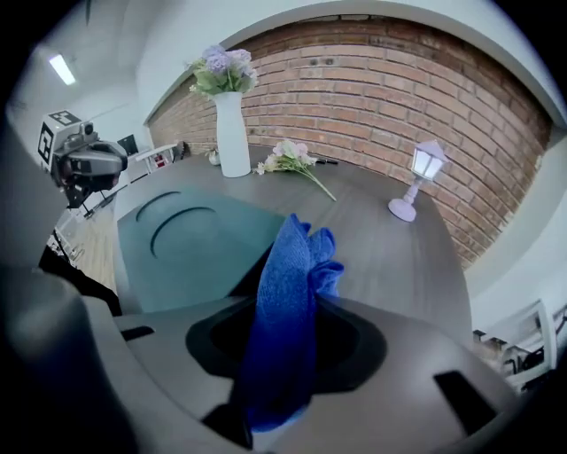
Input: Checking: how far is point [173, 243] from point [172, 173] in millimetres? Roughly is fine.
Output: 578 mm
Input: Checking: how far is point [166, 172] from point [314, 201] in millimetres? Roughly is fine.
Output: 677 mm
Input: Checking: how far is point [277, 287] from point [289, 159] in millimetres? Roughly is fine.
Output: 405 mm
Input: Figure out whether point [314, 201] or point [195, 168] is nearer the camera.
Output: Point [314, 201]
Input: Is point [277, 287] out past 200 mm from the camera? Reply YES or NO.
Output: NO
